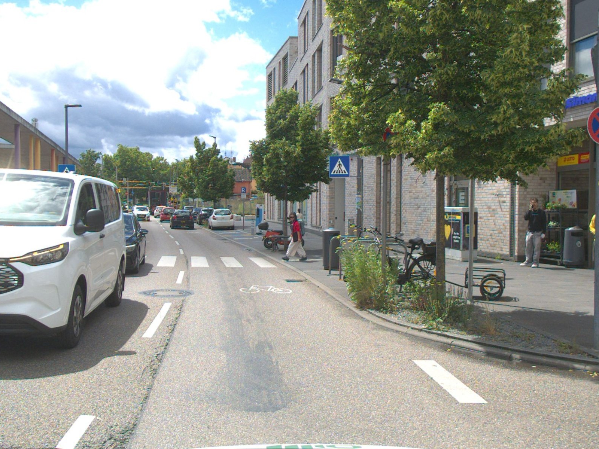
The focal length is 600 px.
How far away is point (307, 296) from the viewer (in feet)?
37.6

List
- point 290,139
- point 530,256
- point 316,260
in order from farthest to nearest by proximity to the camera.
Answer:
point 290,139
point 316,260
point 530,256

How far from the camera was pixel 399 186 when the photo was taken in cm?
2581

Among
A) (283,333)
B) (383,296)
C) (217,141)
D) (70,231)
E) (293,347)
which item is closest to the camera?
(70,231)

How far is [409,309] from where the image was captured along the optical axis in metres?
9.37

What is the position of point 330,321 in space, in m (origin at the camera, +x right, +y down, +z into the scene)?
(0.45, 1.34, 8.76)

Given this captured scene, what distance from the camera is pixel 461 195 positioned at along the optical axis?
21.3 meters

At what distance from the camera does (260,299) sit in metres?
10.9

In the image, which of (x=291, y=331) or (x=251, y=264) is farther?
(x=251, y=264)

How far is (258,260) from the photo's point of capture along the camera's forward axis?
19.6 m

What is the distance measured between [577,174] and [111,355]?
15.8 m

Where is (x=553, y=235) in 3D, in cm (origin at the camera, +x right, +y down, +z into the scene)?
(755, 31, 1818)

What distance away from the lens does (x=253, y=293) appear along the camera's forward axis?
38.1 feet

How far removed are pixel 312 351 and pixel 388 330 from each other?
5.62ft

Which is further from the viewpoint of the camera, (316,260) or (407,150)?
(316,260)

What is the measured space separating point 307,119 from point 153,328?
15622 millimetres

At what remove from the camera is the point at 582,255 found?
16.0 metres

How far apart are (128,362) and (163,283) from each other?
23.6 feet

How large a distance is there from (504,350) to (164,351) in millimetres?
3871

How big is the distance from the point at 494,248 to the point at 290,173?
8.06 m

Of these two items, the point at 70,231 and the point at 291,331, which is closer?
the point at 70,231

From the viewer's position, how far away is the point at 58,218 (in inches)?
264

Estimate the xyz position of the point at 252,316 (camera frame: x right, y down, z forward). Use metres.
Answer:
(-0.71, 1.31, 9.04)
